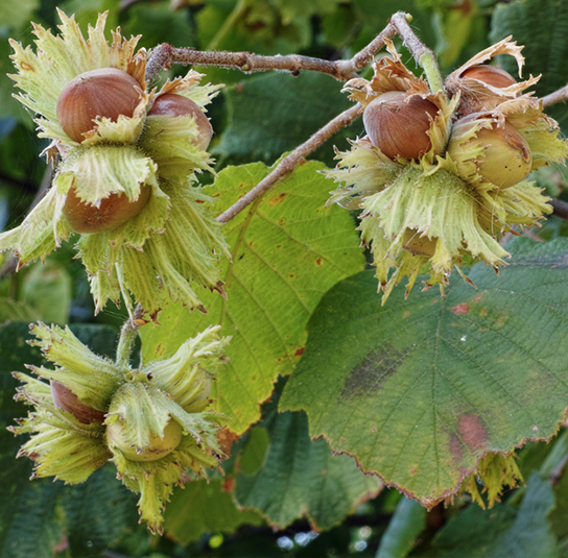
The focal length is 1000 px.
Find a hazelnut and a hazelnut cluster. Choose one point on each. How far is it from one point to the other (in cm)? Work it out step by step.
Hazelnut: at (103, 212), depth ≈ 20.5 cm
Hazelnut cluster: at (444, 165), depth ≈ 20.9 cm
Offset across the image ≈ 7.1 cm
Depth offset = 20.9 − 20.5 = 0.4 cm
Straight-line distance = √(offset across the image² + depth offset²) = √(7.1² + 0.4²) = 7.1 cm
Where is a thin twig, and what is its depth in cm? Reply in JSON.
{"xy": [265, 62], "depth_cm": 23.2}
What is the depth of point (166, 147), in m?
0.208
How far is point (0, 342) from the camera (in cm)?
33.8
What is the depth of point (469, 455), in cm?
23.8
